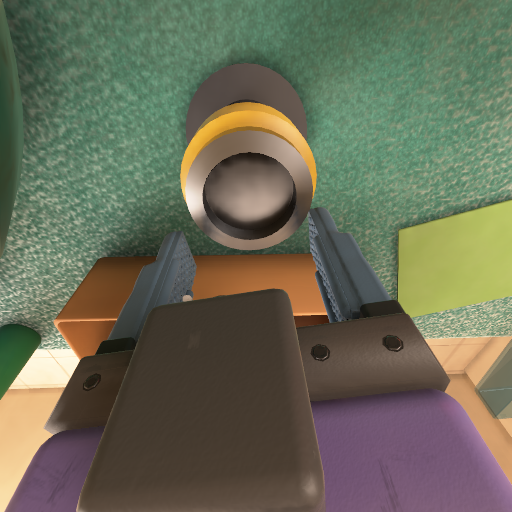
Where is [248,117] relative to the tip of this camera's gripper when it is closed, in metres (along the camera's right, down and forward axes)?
(0.001, -0.051, -0.042)

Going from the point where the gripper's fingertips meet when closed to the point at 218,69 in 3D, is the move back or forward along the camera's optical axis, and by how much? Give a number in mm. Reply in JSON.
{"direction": "forward", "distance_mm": 39}

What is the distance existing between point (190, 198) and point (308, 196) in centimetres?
5.6

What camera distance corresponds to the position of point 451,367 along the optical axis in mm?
1875

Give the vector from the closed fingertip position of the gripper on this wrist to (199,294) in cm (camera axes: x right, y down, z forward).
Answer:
(-4.9, 4.6, 9.0)

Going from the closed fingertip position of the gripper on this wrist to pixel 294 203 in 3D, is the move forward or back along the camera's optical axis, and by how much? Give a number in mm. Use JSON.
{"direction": "back", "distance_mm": 30}

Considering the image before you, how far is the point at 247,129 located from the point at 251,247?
2.28 inches

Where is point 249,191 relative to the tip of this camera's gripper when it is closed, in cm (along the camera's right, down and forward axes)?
(0.1, -2.2, -2.7)

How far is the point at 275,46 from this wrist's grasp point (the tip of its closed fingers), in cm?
14.6

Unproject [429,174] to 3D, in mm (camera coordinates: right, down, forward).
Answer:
(166, -78, 253)

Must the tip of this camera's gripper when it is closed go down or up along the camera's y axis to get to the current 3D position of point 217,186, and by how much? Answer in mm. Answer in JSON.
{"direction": "up", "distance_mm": 24}

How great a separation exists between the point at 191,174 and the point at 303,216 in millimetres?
57

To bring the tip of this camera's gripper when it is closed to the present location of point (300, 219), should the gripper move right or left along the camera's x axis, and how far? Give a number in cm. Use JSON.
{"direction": "right", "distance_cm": 2.7}

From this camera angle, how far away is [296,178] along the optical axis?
0.388ft

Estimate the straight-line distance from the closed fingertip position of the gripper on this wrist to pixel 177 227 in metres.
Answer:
0.144

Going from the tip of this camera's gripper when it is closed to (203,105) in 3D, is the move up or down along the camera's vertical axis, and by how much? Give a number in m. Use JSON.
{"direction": "up", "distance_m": 0.106}

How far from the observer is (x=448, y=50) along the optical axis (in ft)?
0.641

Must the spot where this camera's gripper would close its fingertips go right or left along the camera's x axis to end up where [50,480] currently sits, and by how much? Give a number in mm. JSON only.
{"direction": "left", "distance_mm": 37}

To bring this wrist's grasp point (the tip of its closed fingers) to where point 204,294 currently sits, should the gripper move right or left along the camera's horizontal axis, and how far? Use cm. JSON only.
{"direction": "left", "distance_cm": 4.4}

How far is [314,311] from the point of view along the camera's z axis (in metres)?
0.233
